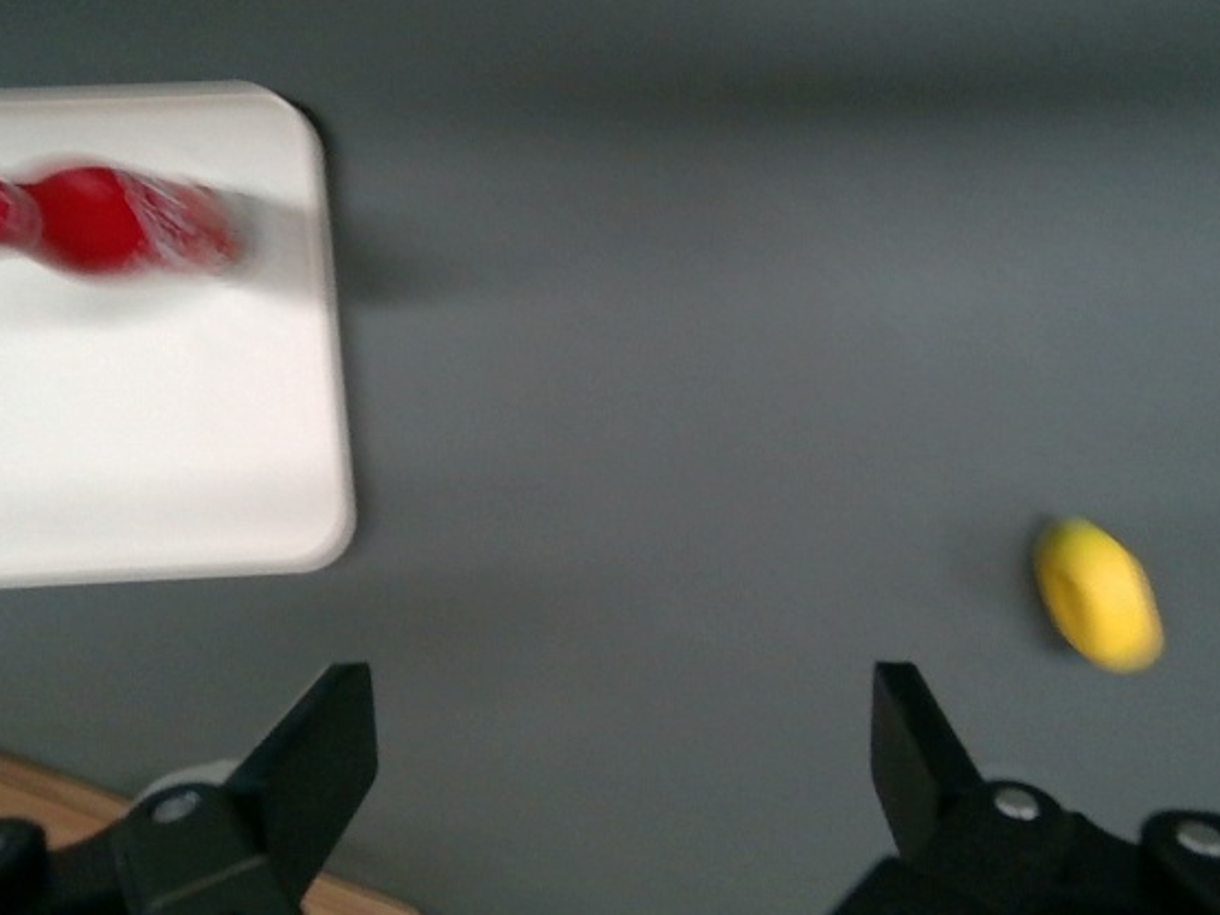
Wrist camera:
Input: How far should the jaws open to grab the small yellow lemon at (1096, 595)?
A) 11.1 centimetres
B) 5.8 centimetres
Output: B
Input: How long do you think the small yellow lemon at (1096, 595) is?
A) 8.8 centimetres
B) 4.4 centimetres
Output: A
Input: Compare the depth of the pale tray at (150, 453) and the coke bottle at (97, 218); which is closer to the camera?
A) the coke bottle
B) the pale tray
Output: A
